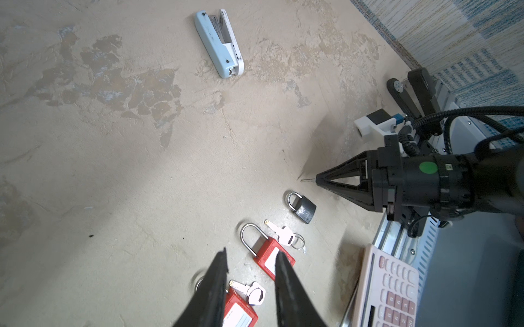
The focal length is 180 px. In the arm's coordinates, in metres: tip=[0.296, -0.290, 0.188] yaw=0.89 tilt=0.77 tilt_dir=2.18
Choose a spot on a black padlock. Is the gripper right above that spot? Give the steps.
Black padlock: pixel (304, 210)
Spot straight below the gripper: (216, 230)
Gap right in the image ≈ 0.135 m
Gap up in the image ≈ 0.024 m
Image right, in the arm's axes = (cos(yaw), sin(yaw)) = (cos(0.89), sin(0.89)) = (0.629, 0.777)
Image up, in the arm's axes = (-sin(yaw), cos(yaw)) = (-0.777, 0.629)
Move = gap right × image right + gap up × image up = 0.135 × (0.629, 0.777) + 0.024 × (-0.777, 0.629) = (0.066, 0.120) m
Goal = tip + move = (0.296, -0.290) + (0.066, 0.120) = (0.362, -0.170) m
Distance to move = √(0.066² + 0.120²) = 0.137 m
Lined up (within 0.02 m)? 0.137 ≥ 0.02, so no
